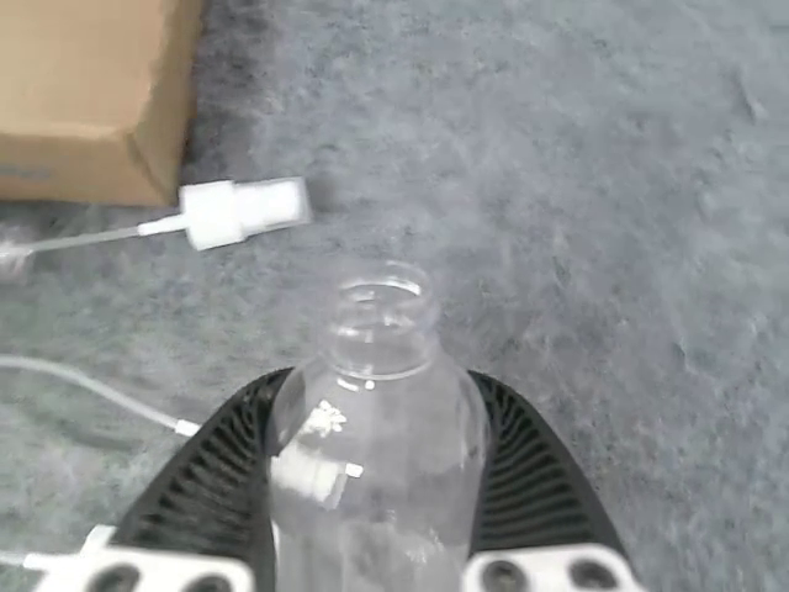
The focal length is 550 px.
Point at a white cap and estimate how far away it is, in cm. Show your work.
Position in the image: (223, 212)
Endpoints: (180, 220), (307, 195)
Size in pixels = √((307 - 180)² + (220 - 195)²) = 129 px
Real size ≈ 4.5 cm
Depth = focal length × real size / size in pixels = 550 × 4.5 / 129 = 19.2 cm
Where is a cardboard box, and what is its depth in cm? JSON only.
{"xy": [96, 95], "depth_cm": 16.5}
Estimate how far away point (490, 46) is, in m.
0.249
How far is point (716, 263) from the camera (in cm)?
23.6
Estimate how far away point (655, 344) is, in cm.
22.4
